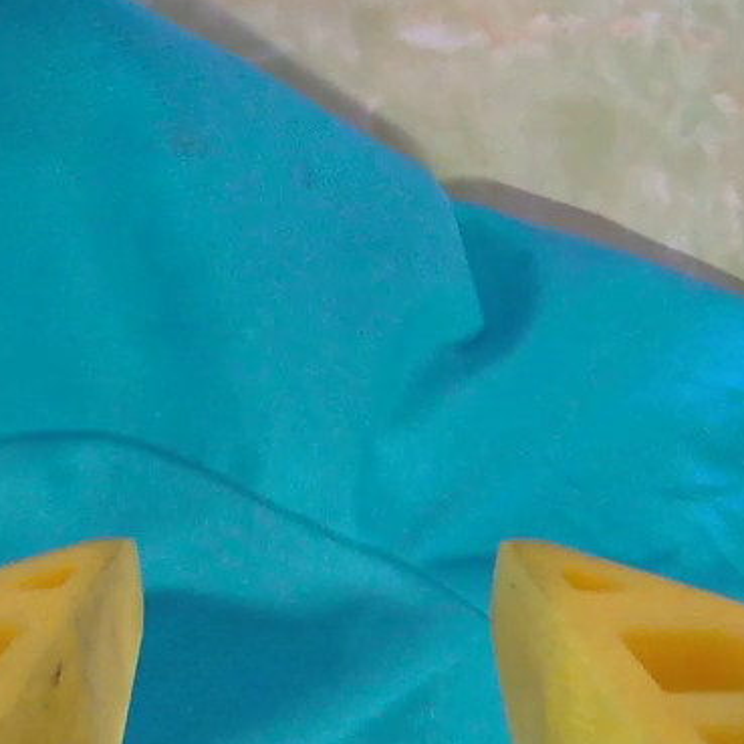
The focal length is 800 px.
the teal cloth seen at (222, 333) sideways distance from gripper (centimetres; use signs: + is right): -2
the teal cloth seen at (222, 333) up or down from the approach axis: down
